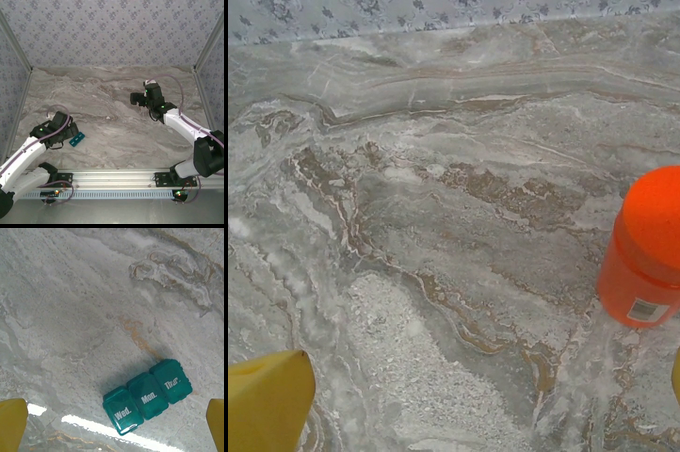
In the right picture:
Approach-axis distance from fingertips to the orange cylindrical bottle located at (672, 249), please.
approx. 6.0 centimetres
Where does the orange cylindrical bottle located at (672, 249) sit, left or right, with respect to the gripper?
right
